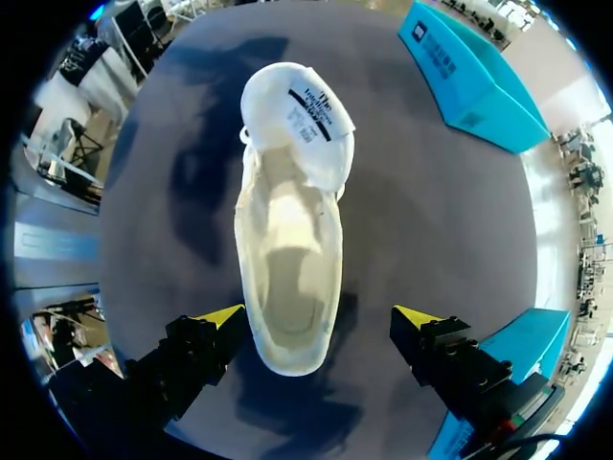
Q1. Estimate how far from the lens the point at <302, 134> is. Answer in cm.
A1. Approximately 11.5 cm.

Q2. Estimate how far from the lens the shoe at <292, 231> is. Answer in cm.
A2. Approximately 20.8 cm.

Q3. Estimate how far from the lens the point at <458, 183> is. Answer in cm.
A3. Approximately 26.6 cm.

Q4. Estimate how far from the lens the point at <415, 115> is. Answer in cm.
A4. Approximately 27.0 cm.

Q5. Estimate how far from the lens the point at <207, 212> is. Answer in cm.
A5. Approximately 22.0 cm.

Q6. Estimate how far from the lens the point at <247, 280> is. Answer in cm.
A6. Approximately 13.6 cm.

